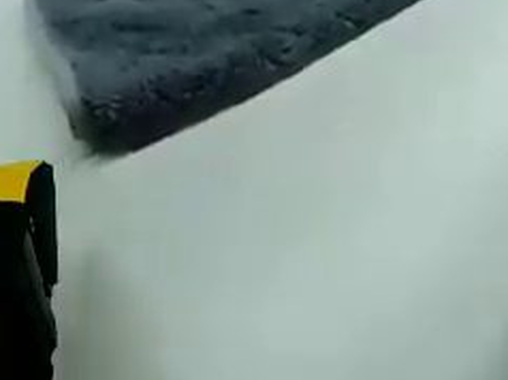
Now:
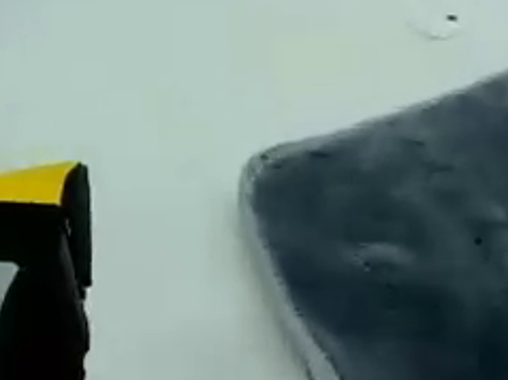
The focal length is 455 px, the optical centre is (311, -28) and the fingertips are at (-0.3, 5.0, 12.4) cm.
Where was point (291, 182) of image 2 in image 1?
out of view
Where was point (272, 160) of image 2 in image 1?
out of view
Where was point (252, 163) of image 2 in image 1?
out of view
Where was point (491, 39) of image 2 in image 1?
out of view
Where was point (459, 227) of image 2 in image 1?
out of view
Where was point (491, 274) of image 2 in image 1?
[202, 10]
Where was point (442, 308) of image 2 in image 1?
[161, 30]
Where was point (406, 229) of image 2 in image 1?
out of view
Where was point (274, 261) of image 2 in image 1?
[40, 17]
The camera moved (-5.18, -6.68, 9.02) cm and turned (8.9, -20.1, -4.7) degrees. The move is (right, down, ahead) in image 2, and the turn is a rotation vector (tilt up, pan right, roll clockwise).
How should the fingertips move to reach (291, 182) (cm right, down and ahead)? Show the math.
Match in image 1: out of view, so can't triangulate
Estimated depth ~ 20.5 cm
Right of the camera ~ -1.0 cm
Down from the camera ~ 10.3 cm
Offset = (right, down, depth) - fingertips = (-1.0, 10.3, 20.5) - (-0.3, 5.0, 12.4) = (-0.7, 5.3, 8.1) cm
If I closed now, would that point be between the fingertips? no
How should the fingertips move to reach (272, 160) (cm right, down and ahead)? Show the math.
Match in image 1: out of view, so can't triangulate
Estimated depth ~ 22.2 cm
Right of the camera ~ -2.0 cm
Down from the camera ~ 9.8 cm
Offset = (right, down, depth) - fingertips = (-2.0, 9.8, 22.2) - (-0.3, 5.0, 12.4) = (-1.7, 4.8, 9.8) cm
If I closed now, would that point be between the fingertips? no
